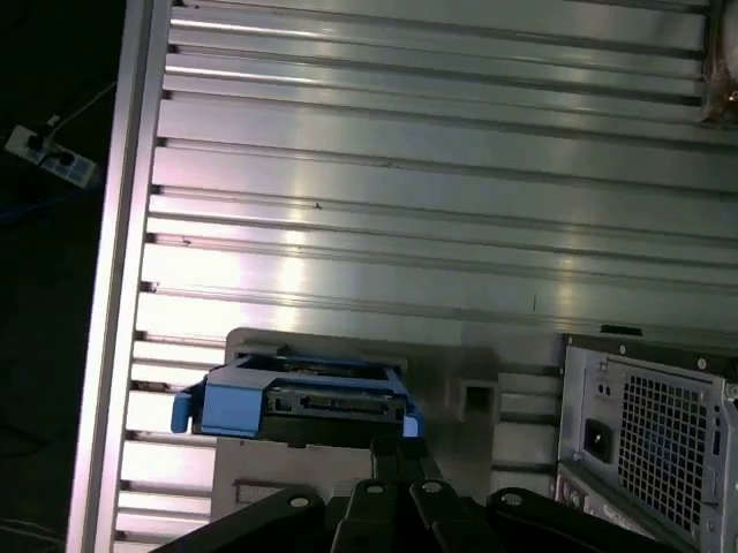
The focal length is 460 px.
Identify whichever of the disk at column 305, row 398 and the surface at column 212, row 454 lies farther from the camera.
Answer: The surface at column 212, row 454.
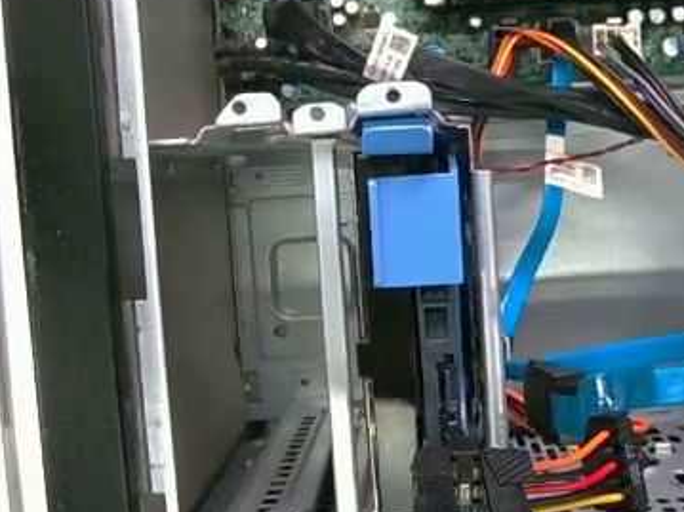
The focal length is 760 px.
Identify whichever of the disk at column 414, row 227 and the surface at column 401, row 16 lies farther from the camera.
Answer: The surface at column 401, row 16.
